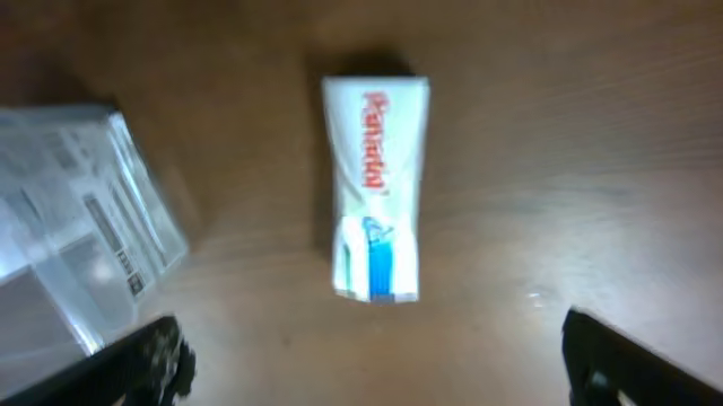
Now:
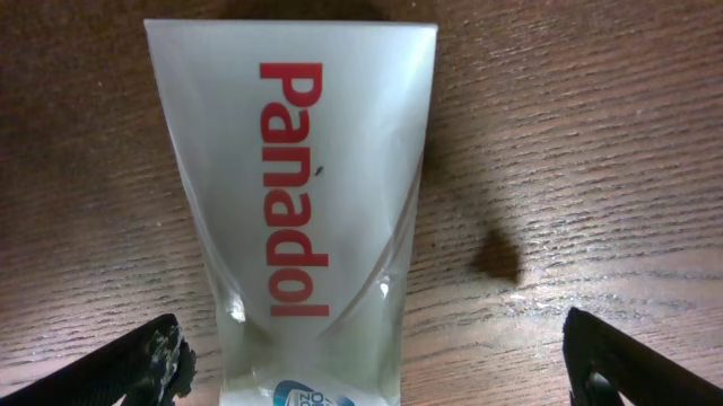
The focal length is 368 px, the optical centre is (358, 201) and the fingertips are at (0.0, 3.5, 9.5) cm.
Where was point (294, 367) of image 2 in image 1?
[369, 210]
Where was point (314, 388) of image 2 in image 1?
[377, 220]
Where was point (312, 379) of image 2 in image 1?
[376, 215]
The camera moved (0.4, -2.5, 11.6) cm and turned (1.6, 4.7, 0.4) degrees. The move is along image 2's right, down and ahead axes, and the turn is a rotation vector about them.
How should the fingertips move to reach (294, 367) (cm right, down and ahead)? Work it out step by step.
Same point in image 1: (369, 210)
Lens distortion: small
Without the rotation = (369, 210) rotated by (-1.6, -4.7, -0.4) degrees = (339, 220)
Shift in y = 220 − 367 = -147 px
Pixels from centre = 220 − 201 = 19 px
Depth = (focal length × move down − pixels from centre × move ahead) / shift = (368 × (-2.5) − 19 × 11.6) / (-147) = (-920 − 220.4) / (-147) = -1140.4 / (-147) = 7.8 cm
Right of the camera = (x − centre x) × depth / focal length = (294 − 358) × 7.8 / 368 = -1.4 cm
Down from the camera = (y − centre y) × depth / focal length = (367 − 201) × 7.8 / 368 = 3.5 cm
Offset = (right, down, depth) − fingertips = (-1.4, 3.5, 7.8) − (0.0, 3.5, 9.5) = (-1.4, 0.0, -1.7) cm
Would closing now pinch that exact spot? yes
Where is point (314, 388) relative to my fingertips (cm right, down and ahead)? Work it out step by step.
Same point in image 1: (377, 220)
Lens distortion: small
Without the rotation = (377, 220) rotated by (-1.6, -4.7, -0.4) degrees = (347, 230)
Shift in y = 230 − 388 = -158 px
Pixels from centre = 230 − 201 = 29 px
Depth = (focal length × move down − pixels from centre × move ahead) / shift = (368 × (-2.5) − 29 × 11.6) / (-158) = (-920 − 336.4) / (-158) = -1256.4 / (-158) = 8.0 cm
Right of the camera = (x − centre x) × depth / focal length = (314 − 358) × 8.0 / 368 = -1.0 cm
Down from the camera = (y − centre y) × depth / focal length = (388 − 201) × 8.0 / 368 = 4.1 cm
Offset = (right, down, depth) − fingertips = (-1.0, 4.1, 8.0) − (0.0, 3.5, 9.5) = (-1.0, 0.6, -1.5) cm
Would closing now pinch that exact spot? yes
